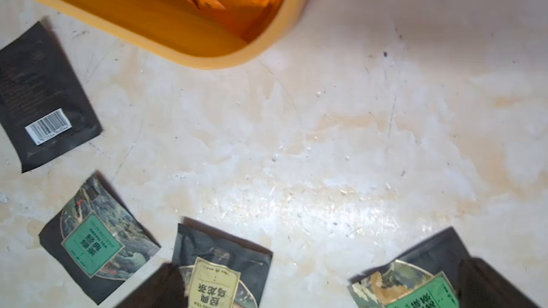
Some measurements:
(1) image from the wrist: is it up or down to get on the green label located at <429, 306>
Use a full sentence.
Solution: As shown by the wrist cam, the gripper reaches the green label located at <429, 306> in aim by moving down.
(2) Compared with the jaws, is the green label located at <429, 306> on the left or the right? Use a full sentence.
Solution: From the hand's current position, the green label located at <429, 306> is to the right.
(3) How much more must the gripper move forward for its fingers to be level with the green label located at <429, 306>, in centimetres? Use a full sentence.
Solution: Moving straight along its axis, the tool tip reaches the level of the green label located at <429, 306> after 7.8 centimetres.
